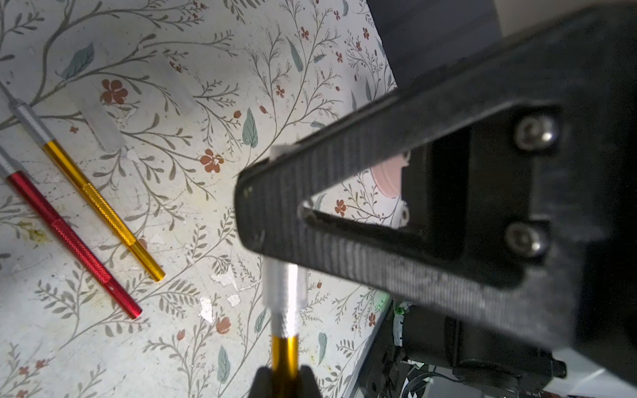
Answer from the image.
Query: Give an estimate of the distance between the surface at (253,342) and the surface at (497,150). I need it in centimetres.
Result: 21.6 centimetres
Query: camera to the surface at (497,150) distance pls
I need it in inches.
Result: 2.8 inches
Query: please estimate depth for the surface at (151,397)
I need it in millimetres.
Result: 168 millimetres
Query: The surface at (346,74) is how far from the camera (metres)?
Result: 0.394 metres
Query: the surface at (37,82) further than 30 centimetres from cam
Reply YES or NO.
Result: NO
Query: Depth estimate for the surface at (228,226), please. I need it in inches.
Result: 9.0 inches
